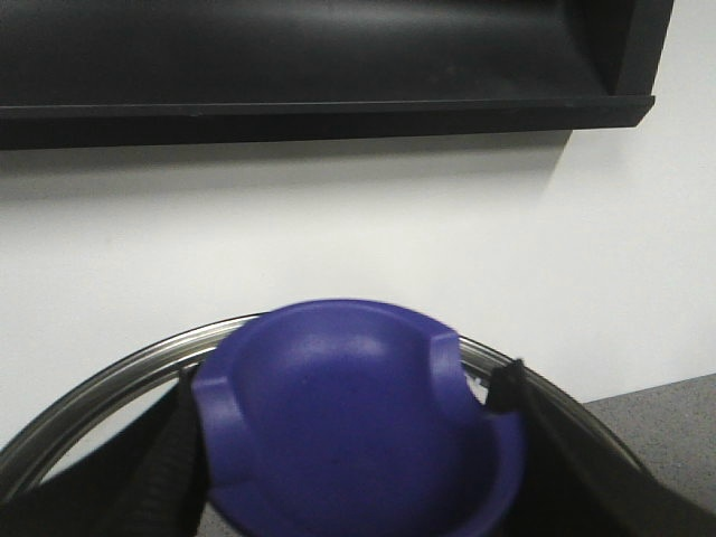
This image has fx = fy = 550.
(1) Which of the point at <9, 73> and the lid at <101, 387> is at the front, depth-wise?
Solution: lid at <101, 387>
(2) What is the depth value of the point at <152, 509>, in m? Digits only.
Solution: 0.077
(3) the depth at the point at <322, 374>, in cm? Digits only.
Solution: 11.5
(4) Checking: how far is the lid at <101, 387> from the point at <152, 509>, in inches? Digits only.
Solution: 3.8
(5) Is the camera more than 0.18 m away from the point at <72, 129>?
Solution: yes
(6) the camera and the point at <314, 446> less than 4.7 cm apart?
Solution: no
